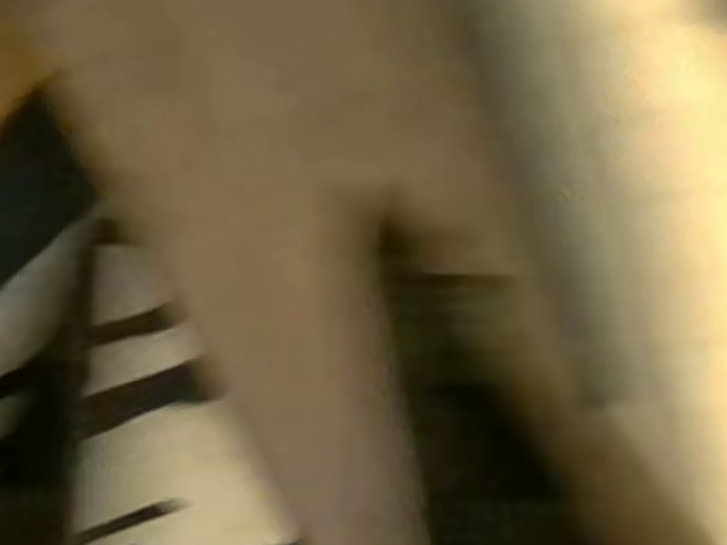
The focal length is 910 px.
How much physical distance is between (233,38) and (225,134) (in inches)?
2.70

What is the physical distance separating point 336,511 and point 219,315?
0.21 metres

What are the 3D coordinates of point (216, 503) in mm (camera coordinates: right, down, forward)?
(-128, 199, 775)

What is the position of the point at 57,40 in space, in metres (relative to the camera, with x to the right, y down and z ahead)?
(-0.212, -0.162, 0.602)

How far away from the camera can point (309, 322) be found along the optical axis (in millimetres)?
714

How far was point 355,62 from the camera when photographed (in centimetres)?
63.3

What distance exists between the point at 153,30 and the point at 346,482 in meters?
0.41

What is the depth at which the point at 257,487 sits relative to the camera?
77.2cm

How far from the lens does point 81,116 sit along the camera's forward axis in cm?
62.6

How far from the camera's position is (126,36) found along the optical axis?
1.988 feet

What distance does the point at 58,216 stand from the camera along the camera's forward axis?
2.154 ft

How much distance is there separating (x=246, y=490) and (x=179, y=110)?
33.3 cm

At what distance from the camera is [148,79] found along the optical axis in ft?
2.04

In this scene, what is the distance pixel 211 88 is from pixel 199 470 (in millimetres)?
327

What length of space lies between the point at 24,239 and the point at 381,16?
30.7 cm

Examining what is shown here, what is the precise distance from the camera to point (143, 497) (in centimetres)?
76.6

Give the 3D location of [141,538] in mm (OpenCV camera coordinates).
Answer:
(-197, 237, 785)

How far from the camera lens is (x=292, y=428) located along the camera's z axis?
0.75 m
